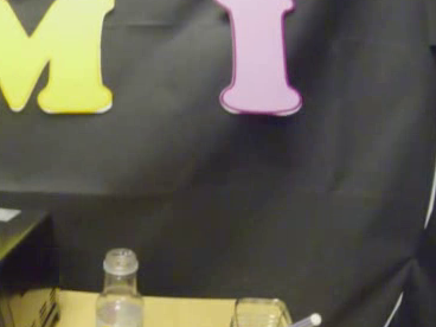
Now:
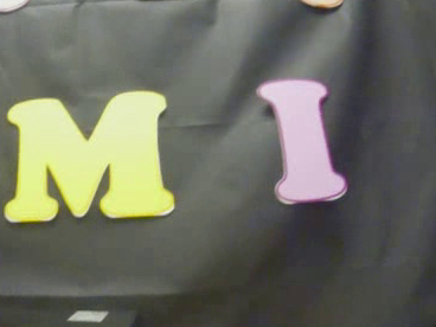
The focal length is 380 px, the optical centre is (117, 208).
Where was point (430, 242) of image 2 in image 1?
[391, 180]
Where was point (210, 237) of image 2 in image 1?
[145, 141]
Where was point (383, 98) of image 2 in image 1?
[360, 21]
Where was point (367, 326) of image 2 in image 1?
[310, 257]
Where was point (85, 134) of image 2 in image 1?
[28, 31]
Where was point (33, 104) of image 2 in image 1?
out of view
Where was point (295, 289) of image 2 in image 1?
[231, 204]
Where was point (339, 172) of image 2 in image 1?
[295, 87]
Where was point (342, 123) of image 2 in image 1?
[308, 40]
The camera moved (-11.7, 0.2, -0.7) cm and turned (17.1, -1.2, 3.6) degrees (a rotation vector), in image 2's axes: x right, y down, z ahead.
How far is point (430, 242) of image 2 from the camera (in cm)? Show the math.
Match in image 1: (391, 180)
Lens distortion: too large to triangulate
Estimated depth ~ 64.7 cm
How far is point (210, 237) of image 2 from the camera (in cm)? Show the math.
Match in image 1: (145, 141)
Lens distortion: too large to triangulate
Estimated depth ~ 72.7 cm
